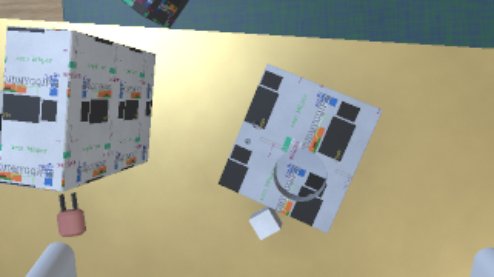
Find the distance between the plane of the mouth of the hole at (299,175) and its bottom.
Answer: roughly 22 millimeters
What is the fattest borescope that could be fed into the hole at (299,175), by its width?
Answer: roughly 42 millimeters
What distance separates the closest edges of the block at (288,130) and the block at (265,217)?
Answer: roughly 7 millimeters
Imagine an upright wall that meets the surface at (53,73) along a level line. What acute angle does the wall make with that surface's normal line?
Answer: roughly 0°
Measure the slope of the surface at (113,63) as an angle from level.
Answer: roughly 90°
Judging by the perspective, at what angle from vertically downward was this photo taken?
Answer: roughly 10°
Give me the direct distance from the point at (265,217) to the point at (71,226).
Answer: roughly 184 millimeters
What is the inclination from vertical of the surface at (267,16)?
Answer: roughly 90°
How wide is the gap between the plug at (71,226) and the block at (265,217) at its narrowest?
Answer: roughly 161 millimeters
